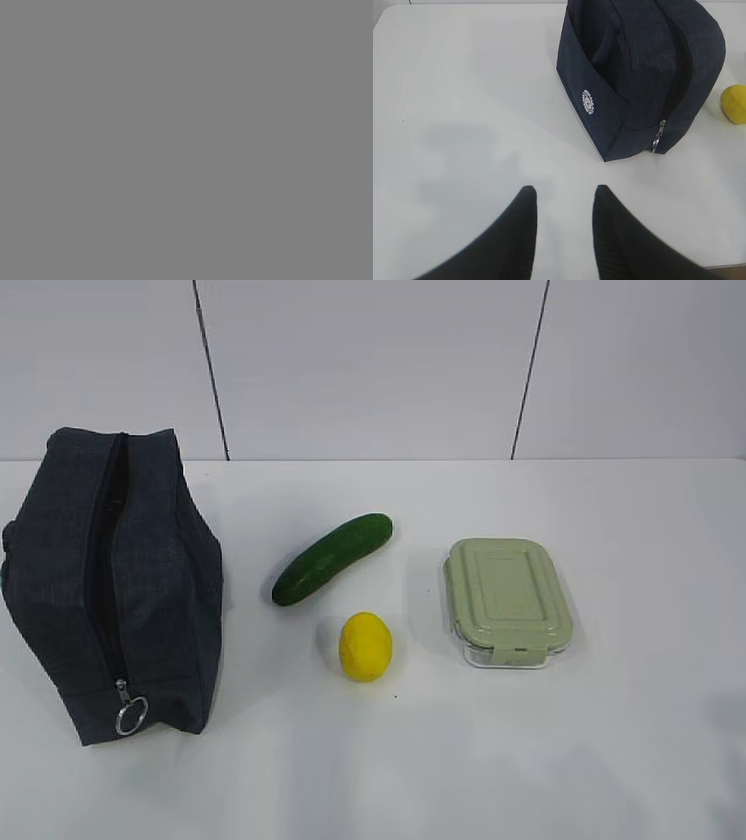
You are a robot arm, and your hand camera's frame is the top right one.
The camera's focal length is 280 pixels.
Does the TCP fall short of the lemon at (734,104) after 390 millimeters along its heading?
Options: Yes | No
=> No
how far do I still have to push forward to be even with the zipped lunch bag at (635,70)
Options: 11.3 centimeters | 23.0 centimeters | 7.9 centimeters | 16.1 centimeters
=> 16.1 centimeters
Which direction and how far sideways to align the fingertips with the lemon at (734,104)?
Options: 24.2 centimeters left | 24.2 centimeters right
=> 24.2 centimeters right
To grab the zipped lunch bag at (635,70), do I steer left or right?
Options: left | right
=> right
